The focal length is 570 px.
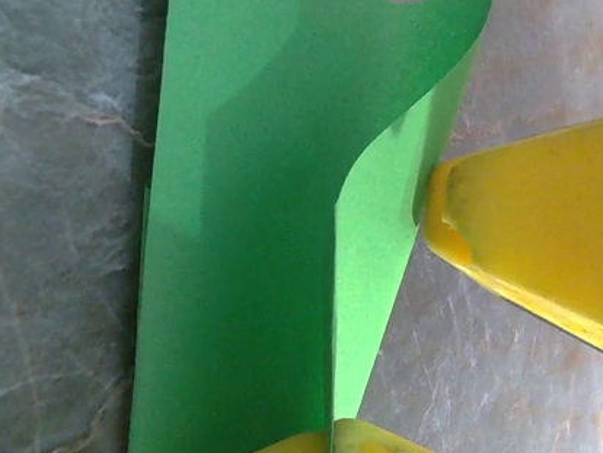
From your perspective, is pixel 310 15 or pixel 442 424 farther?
pixel 442 424

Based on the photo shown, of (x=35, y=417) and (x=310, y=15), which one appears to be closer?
(x=35, y=417)

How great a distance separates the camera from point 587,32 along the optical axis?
1.390 ft

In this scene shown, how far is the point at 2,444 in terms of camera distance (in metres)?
0.066

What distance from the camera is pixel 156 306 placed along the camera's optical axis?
0.082 meters

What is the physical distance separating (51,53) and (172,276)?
33 mm

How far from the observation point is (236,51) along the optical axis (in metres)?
0.099

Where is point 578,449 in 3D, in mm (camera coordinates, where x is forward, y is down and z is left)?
(313, 127, -158)

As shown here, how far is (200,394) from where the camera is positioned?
0.086 m

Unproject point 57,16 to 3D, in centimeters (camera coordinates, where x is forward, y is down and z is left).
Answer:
(7.5, -2.7, 3.1)

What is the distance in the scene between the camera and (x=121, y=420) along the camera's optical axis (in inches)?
3.08

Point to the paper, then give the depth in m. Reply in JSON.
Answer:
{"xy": [252, 226], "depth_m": 0.098}

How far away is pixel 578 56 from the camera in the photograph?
15.26 inches

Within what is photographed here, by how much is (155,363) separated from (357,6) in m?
0.093

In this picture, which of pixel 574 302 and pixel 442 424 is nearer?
pixel 574 302

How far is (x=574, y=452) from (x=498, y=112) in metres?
0.202

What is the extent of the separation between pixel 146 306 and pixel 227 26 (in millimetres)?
49

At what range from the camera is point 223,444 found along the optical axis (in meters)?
0.089
